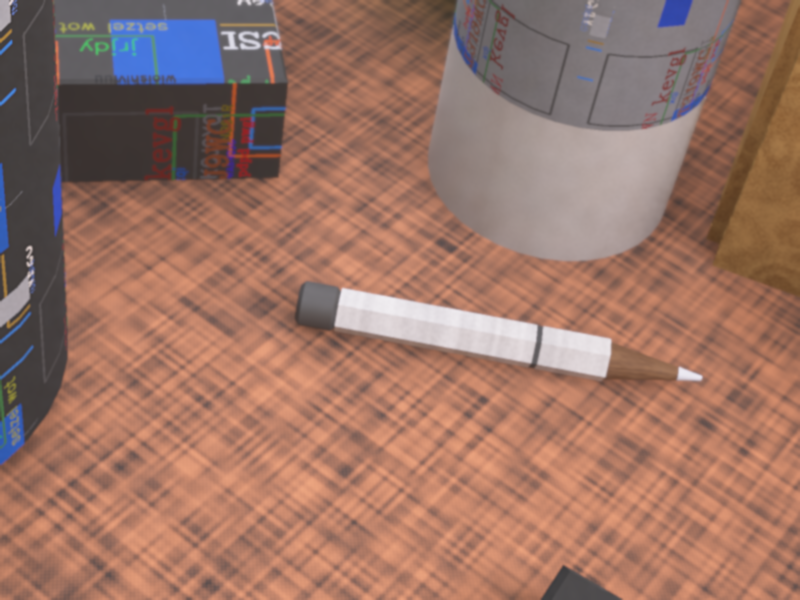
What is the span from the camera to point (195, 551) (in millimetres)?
280

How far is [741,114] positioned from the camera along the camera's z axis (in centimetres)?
39.4

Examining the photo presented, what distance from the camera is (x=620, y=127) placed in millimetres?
318

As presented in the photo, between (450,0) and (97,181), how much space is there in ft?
0.400

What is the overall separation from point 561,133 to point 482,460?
73 millimetres

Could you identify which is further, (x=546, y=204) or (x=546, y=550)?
(x=546, y=204)

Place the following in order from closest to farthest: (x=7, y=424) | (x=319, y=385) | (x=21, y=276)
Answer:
1. (x=21, y=276)
2. (x=7, y=424)
3. (x=319, y=385)

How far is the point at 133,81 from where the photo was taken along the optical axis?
324 mm

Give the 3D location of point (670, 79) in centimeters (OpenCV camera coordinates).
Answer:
(5.7, -4.6, 31.2)

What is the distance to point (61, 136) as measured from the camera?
0.331m

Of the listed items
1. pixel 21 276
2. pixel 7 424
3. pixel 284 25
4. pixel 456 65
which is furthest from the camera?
pixel 284 25

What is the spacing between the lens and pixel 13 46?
221 mm

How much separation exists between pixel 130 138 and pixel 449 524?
0.115 metres

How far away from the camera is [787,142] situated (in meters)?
0.322

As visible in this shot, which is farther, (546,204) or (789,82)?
(546,204)

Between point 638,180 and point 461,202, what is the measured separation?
0.042 meters

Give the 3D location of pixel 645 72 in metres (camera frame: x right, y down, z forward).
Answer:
(0.051, -0.047, 0.307)

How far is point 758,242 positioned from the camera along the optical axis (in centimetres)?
34.3

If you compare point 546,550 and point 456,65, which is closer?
point 546,550

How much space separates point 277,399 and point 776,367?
11.3 cm

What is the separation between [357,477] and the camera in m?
0.296

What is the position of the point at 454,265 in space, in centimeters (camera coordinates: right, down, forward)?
(1.3, -0.8, 34.1)
